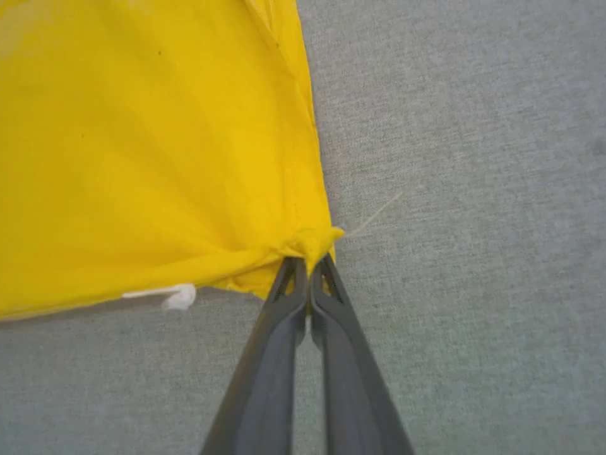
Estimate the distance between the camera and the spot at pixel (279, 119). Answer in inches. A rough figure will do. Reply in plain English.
In this image, the depth of the spot at pixel (279, 119) is roughly 6 inches.

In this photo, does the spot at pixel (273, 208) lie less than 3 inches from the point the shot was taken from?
Nope.

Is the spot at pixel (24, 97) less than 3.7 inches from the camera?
Nope.

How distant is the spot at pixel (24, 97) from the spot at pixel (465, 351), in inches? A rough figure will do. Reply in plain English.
The spot at pixel (465, 351) and the spot at pixel (24, 97) sit about 11 inches from each other.

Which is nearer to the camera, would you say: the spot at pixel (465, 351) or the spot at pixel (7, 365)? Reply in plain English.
The nearer to the camera, of the spot at pixel (465, 351) and the spot at pixel (7, 365), is the spot at pixel (465, 351).

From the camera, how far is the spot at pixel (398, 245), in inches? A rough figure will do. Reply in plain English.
The spot at pixel (398, 245) lies at roughly 5 inches from the camera.

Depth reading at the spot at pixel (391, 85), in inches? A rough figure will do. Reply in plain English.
The spot at pixel (391, 85) sits 6 inches from the camera.

